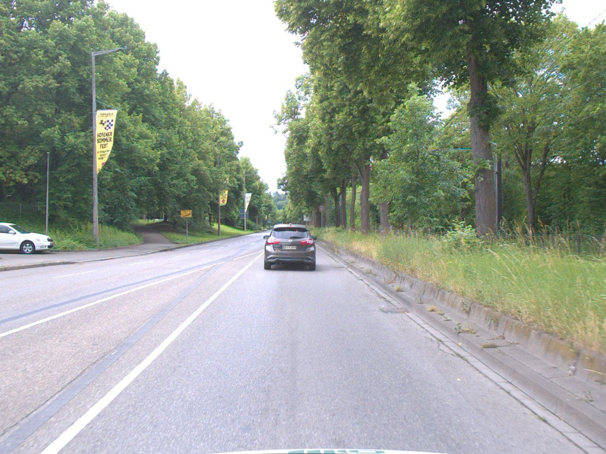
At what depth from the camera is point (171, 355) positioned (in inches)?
286

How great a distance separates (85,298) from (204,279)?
4.67 m

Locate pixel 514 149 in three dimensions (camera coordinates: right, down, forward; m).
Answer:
(13.87, -4.86, 40.07)

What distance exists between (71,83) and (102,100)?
6.80ft

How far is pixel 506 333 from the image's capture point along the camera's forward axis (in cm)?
758

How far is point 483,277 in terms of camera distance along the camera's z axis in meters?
9.24

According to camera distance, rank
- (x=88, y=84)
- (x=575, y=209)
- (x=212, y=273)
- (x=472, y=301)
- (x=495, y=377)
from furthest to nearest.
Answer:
1. (x=575, y=209)
2. (x=88, y=84)
3. (x=212, y=273)
4. (x=472, y=301)
5. (x=495, y=377)

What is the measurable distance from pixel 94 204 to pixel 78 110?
6.25 meters

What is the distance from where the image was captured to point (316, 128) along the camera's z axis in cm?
3333

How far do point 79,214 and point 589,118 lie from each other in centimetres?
3024

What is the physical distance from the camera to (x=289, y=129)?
126ft

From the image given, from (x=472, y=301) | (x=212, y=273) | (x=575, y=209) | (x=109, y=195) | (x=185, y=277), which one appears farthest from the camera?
(x=109, y=195)

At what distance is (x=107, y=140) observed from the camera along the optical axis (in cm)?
3558

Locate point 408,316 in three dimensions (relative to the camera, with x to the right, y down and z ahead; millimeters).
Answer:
(1829, 1486, 10653)

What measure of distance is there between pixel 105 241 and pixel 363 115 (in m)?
17.7

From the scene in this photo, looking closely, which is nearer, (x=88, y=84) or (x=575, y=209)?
(x=88, y=84)

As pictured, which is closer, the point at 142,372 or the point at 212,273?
the point at 142,372

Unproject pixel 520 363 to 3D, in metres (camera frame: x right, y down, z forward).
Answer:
(2.20, 1.32, 6.18)

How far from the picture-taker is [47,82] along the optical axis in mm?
34490

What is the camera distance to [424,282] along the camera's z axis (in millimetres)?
12379

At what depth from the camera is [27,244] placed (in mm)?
30173

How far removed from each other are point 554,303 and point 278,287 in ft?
30.1

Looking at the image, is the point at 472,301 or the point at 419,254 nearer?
the point at 472,301
